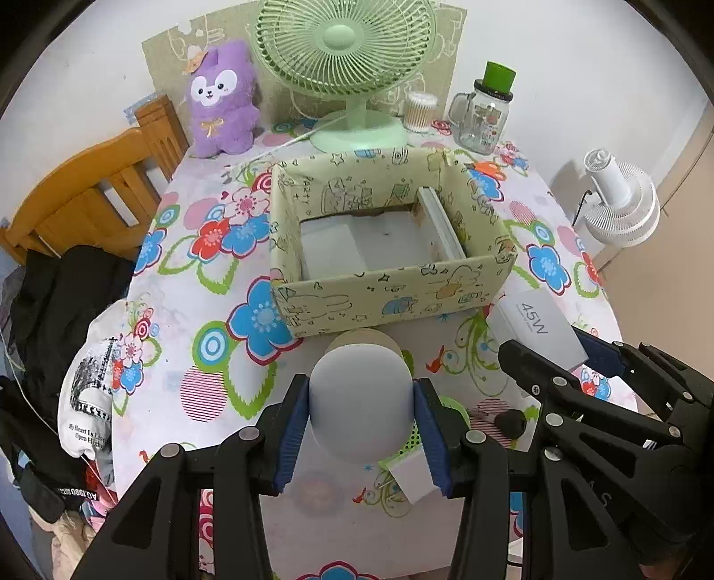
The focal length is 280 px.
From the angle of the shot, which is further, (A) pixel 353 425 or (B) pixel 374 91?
(B) pixel 374 91

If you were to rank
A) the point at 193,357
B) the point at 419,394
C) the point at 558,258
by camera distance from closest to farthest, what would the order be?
the point at 419,394 < the point at 193,357 < the point at 558,258

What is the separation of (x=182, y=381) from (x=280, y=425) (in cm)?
22.9

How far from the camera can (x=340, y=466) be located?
214 mm

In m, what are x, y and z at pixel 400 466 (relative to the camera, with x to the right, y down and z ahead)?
(0.032, 0.121, 0.188)

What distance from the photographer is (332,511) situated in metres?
0.20

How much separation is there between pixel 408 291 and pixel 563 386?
13.3 centimetres

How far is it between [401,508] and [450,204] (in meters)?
0.31

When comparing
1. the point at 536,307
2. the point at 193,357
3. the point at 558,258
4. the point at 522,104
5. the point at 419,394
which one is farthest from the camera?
the point at 522,104

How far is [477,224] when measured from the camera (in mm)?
238

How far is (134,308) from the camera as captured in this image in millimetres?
267

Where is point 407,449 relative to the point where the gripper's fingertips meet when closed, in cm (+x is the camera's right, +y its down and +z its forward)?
(4.2, 8.6, 8.5)

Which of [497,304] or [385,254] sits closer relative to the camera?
[497,304]

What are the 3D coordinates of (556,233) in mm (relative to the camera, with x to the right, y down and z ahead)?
(317, -126, 346)

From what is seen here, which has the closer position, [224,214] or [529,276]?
[529,276]

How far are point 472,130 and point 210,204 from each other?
454 mm

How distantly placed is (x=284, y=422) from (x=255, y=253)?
0.872 ft

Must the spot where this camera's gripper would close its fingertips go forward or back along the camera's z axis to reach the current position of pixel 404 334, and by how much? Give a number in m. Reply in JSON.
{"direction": "forward", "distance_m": 0.139}

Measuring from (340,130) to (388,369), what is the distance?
1.414ft

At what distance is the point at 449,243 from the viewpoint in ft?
0.84

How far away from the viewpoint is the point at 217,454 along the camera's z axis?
0.06 meters

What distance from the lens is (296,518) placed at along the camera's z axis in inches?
7.52

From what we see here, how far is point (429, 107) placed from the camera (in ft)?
1.26

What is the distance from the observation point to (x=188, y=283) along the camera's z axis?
285mm

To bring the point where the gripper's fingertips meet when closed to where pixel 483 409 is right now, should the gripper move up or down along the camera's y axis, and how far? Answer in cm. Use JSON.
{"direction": "down", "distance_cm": 6.2}

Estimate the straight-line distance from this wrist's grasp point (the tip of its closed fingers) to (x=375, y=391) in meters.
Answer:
0.03

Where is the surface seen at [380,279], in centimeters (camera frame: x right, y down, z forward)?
(1.4, -2.2, 18.3)
